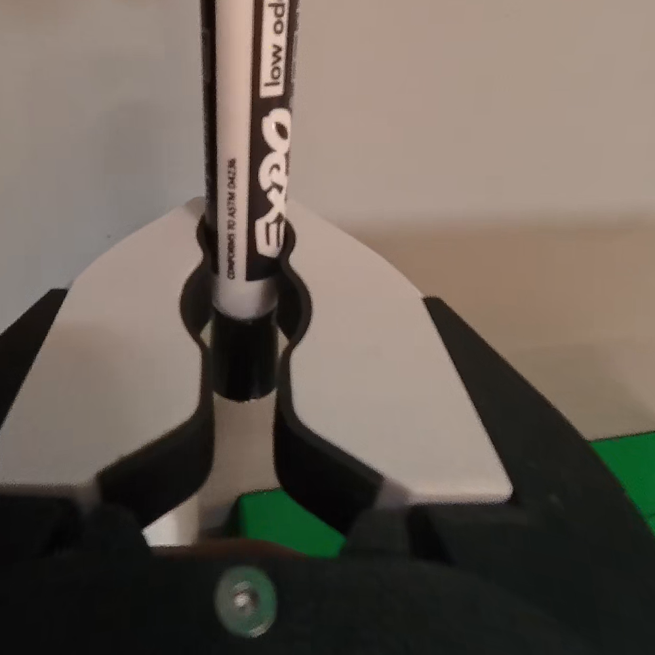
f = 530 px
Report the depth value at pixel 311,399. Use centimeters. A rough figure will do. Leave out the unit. 8
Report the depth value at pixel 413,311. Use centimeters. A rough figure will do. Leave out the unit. 10
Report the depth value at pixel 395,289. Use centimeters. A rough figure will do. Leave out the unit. 10
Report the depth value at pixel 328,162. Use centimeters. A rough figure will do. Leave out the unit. 19
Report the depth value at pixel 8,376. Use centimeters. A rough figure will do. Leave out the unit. 7
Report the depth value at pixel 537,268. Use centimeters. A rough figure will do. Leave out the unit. 26
